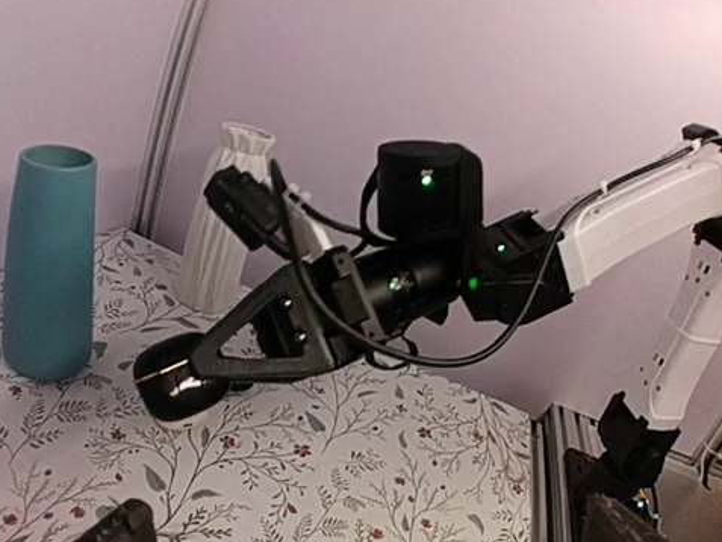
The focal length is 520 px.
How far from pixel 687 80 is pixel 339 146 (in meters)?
0.497

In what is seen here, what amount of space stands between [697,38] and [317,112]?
54.6 cm

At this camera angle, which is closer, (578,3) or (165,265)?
(578,3)

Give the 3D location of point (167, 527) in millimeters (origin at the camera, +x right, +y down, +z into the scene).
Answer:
(-153, 202, 354)

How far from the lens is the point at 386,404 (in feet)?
2.010

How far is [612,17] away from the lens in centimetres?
56.8

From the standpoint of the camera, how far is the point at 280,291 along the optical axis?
0.970ft

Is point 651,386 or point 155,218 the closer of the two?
point 651,386

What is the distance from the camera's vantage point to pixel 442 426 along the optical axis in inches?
23.91

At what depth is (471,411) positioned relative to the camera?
0.657 meters

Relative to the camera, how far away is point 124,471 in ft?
1.266

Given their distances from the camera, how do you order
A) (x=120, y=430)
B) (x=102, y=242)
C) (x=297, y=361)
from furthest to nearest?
1. (x=102, y=242)
2. (x=120, y=430)
3. (x=297, y=361)

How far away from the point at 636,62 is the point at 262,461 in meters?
0.653

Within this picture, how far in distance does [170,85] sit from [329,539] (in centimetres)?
67.9

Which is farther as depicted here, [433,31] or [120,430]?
[433,31]

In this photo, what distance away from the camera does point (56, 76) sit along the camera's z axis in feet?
1.725

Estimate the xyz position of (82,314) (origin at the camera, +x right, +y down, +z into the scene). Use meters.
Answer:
(-0.264, 0.041, 0.441)

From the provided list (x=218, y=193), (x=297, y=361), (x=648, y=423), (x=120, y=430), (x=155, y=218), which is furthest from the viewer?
(x=155, y=218)

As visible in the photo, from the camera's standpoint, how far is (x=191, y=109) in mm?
767

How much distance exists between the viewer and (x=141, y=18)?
62.0 cm

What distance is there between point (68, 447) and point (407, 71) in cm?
60.0

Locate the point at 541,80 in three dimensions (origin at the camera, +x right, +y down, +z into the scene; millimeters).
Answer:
(236, -250, 621)

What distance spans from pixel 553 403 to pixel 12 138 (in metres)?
0.831
